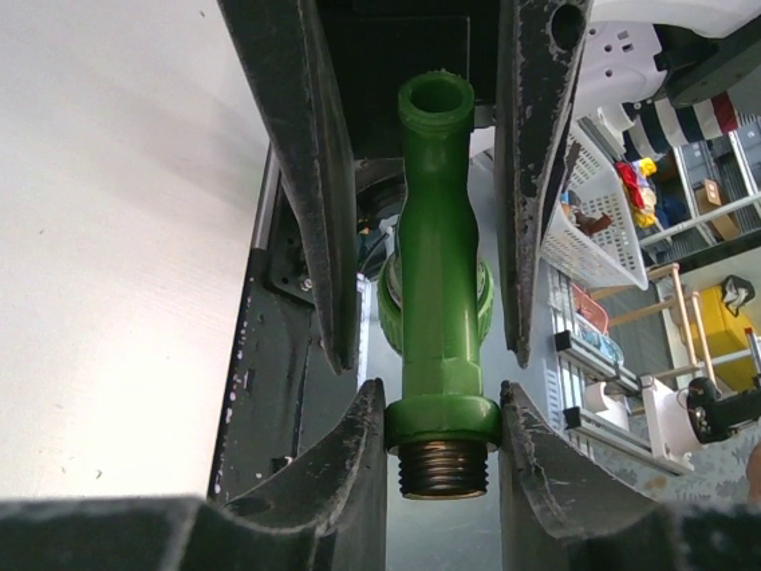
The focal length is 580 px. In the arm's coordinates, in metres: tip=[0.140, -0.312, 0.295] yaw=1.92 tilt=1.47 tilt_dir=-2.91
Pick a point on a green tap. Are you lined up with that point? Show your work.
Green tap: pixel (436, 268)
Spot straight below the gripper: (47, 531)
Error right in the picture ≈ -0.023 m, ignoring height (the point only appears right of the landing spot because of the viewpoint)
Error up in the picture ≈ 0.019 m
Picture right, in the arm's axes = (cos(yaw), sin(yaw)) = (cos(1.92), sin(1.92)) = (-0.342, 0.940)
Picture up, in the arm's axes = (-sin(yaw), cos(yaw)) = (-0.940, -0.342)
Move = error right × picture right + error up × picture up = -0.023 × (-0.342, 0.940) + 0.019 × (-0.940, -0.342) = (-0.010, -0.028) m
Target = tip + move = (0.140, -0.312) + (-0.010, -0.028) = (0.130, -0.340) m
Length of the move = √((-0.010)² + (-0.028)²) = 0.030 m
Lined up (within 0.02 m)? 0.030 ≥ 0.02, so no
